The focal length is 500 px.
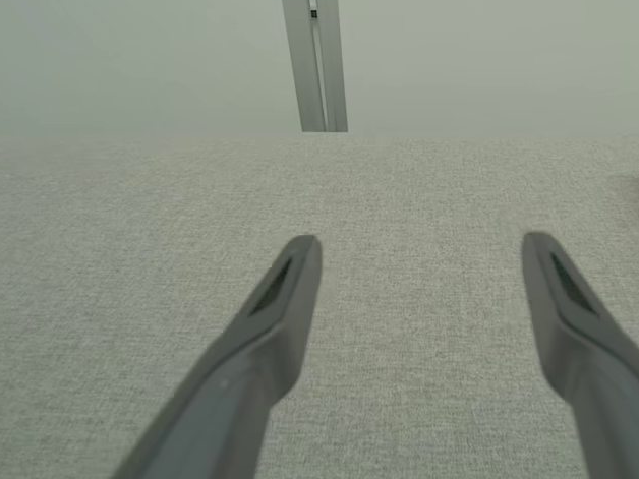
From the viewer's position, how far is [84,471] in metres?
0.222

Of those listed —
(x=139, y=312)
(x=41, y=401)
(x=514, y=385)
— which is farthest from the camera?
(x=139, y=312)

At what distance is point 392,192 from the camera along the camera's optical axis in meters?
0.361

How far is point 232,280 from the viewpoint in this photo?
0.978ft

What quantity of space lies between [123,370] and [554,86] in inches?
26.82

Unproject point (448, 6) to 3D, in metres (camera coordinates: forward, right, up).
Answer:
(0.665, 0.178, 0.325)

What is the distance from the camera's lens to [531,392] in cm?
21.7

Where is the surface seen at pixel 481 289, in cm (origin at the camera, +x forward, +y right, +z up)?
(27.0, 8.9, -2.8)

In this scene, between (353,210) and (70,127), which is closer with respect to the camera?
(353,210)

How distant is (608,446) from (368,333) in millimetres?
194

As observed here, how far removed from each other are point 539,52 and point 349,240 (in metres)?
0.534

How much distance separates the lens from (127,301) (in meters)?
0.296

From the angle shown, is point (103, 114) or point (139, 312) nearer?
point (139, 312)

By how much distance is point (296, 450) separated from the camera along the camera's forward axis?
8.46 inches

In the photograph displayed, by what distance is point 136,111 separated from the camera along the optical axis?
0.862 metres

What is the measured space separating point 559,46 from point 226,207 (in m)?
0.560

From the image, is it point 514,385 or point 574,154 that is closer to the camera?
point 514,385

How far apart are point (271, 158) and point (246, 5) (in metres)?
0.401

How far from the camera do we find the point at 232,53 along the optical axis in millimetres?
771

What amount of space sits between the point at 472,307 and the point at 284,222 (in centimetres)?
14.1

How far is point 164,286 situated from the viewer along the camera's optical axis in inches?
11.94

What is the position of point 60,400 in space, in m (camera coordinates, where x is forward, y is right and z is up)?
(0.250, -0.115, -0.072)

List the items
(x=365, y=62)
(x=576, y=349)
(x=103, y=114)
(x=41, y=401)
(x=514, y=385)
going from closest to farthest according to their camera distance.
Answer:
(x=576, y=349) → (x=514, y=385) → (x=41, y=401) → (x=365, y=62) → (x=103, y=114)
